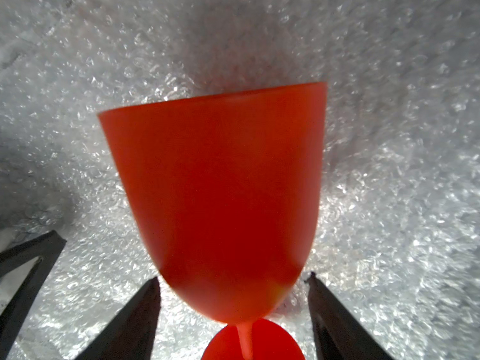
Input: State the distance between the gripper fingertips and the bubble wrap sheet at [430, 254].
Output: ~12.6 cm
